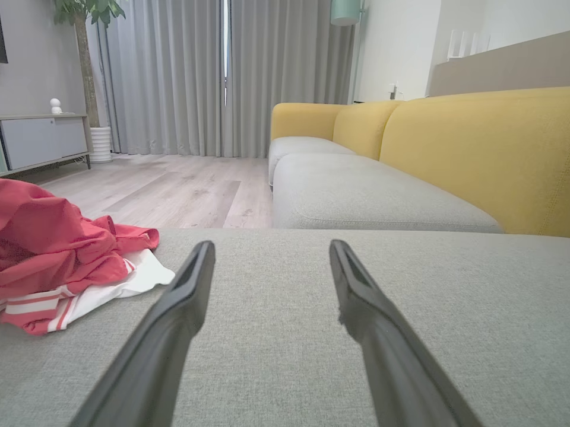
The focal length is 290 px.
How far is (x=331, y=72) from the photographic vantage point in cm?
354.5

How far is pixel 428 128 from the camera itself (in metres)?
1.24

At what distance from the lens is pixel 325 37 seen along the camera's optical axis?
342.3 cm

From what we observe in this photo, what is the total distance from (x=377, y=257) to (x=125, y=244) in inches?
13.18

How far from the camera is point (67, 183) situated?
83.23 inches

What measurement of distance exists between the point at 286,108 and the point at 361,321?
293.9 cm

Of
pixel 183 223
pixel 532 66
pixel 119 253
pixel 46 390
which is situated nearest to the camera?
pixel 46 390

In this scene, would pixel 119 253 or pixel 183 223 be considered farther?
pixel 183 223

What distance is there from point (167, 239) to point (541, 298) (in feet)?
1.61

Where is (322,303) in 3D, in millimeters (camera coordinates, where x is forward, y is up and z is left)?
(299, -93, -38)

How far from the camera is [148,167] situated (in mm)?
2852

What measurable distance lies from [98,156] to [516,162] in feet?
10.89

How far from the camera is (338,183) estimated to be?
3.031ft

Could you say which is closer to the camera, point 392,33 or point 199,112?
point 392,33

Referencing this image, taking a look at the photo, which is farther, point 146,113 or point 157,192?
point 146,113

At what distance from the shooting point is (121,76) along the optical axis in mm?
3374

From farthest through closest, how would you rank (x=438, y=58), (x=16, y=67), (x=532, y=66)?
(x=16, y=67), (x=438, y=58), (x=532, y=66)

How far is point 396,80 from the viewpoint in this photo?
7.450 ft

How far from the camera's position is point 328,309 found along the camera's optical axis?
0.29 metres

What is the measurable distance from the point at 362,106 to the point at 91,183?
7.019 feet

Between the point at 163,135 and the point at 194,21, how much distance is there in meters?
1.34

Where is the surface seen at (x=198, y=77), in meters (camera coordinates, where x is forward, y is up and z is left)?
(3.453, 1.622, 1.028)

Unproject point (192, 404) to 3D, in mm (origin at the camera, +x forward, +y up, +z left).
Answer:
(194, -136, 65)
